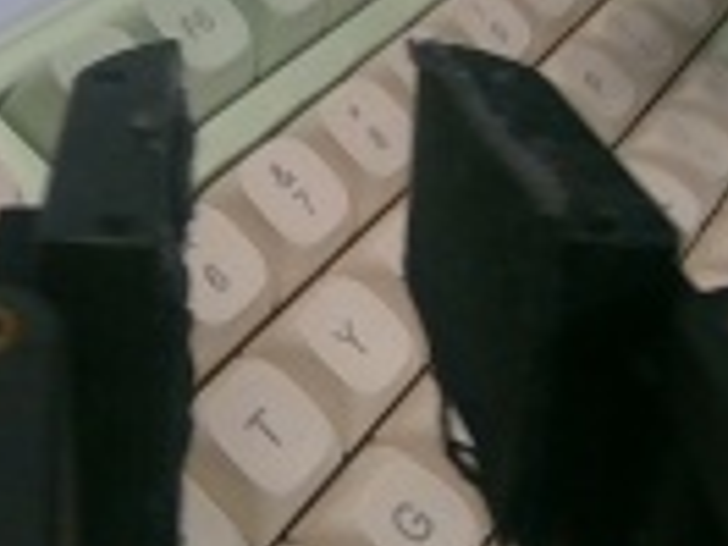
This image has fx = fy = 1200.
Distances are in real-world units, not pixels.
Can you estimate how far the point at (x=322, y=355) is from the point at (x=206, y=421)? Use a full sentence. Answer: The 3D distance between the point at (x=206, y=421) and the point at (x=322, y=355) comes to 0.7 in.
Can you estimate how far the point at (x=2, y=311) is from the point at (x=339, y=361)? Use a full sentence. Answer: The 3D distance between the point at (x=339, y=361) and the point at (x=2, y=311) comes to 3.2 in.
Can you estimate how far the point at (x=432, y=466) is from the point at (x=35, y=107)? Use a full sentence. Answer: The 3D distance between the point at (x=35, y=107) and the point at (x=432, y=466) comes to 2.6 in.
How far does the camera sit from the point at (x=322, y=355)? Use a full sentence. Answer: The camera is separated from the point at (x=322, y=355) by 5.9 in.
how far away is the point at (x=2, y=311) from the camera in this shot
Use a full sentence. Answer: In this image, the depth of the point at (x=2, y=311) is roughly 2.9 in.
